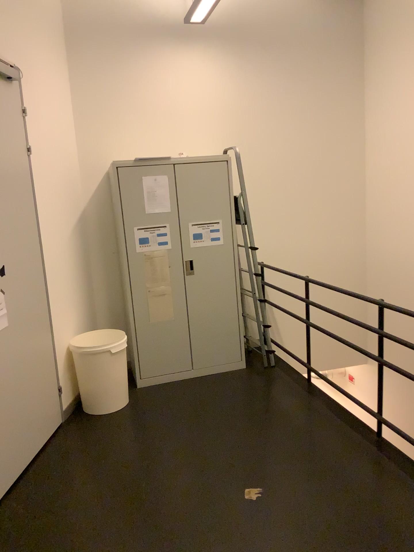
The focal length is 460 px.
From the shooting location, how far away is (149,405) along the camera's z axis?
11.7 ft

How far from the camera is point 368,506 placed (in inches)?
89.2

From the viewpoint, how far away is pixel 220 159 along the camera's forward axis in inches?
152

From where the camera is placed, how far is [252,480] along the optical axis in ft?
8.31

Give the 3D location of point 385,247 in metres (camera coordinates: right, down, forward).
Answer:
(1.80, -0.22, 4.58)

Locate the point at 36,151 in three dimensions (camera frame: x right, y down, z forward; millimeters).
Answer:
(-1184, -831, 3199)

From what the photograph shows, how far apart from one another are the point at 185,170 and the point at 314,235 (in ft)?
5.54

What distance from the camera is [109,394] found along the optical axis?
3518 mm

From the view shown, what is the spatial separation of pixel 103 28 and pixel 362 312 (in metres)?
3.19

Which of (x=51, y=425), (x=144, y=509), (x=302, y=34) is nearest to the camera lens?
(x=144, y=509)

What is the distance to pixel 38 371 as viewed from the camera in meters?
3.03

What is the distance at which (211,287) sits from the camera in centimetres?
400

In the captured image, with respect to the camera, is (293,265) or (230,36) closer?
(230,36)

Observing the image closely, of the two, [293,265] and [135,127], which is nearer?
[135,127]

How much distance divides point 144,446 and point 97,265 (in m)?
1.79

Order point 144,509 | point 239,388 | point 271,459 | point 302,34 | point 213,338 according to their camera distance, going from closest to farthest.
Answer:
point 144,509
point 271,459
point 239,388
point 213,338
point 302,34

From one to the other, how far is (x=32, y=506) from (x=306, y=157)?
378 centimetres

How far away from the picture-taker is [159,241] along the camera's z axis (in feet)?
12.5

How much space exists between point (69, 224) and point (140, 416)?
163 centimetres

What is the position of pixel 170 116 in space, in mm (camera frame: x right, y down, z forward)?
(-330, -1415, 4223)

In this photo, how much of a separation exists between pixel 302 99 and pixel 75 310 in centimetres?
296

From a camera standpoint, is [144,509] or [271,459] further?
[271,459]

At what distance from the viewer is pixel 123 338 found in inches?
143
